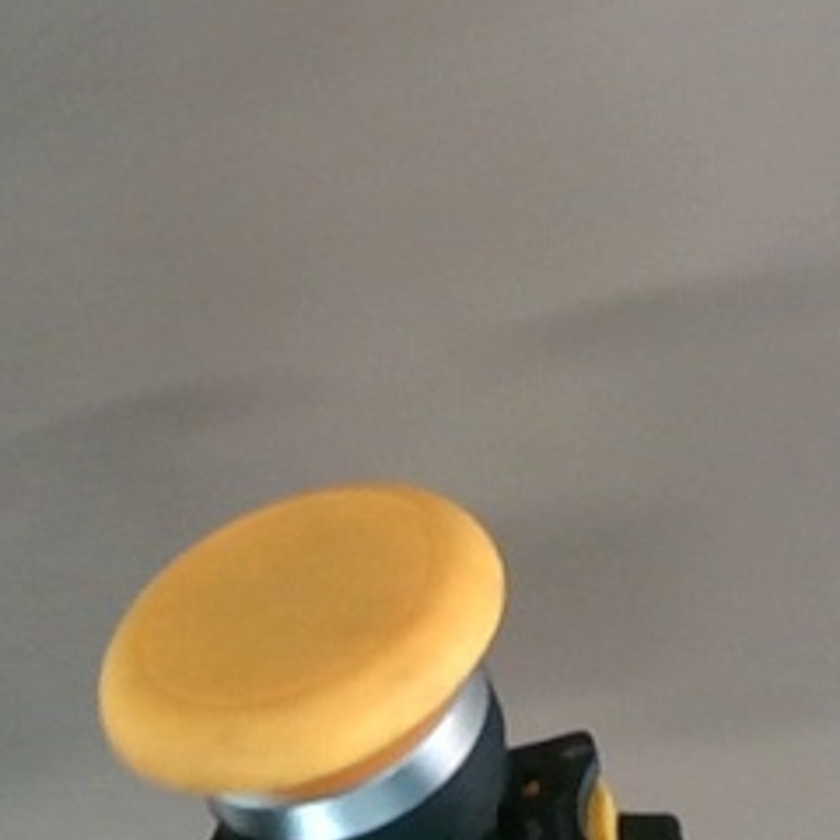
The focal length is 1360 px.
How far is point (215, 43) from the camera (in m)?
0.162
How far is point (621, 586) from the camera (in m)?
0.206
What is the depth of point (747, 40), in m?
0.167
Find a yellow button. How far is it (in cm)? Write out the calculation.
Position in the image: (309, 638)
Endpoints: (114, 741), (496, 550)
Size in pixels = √((496 - 114)² + (741 - 550)²) = 427 px
Real size ≈ 3.9 cm
Distance = focal length × real size / size in pixels = 1360 × 3.9 / 427 = 12.4 cm
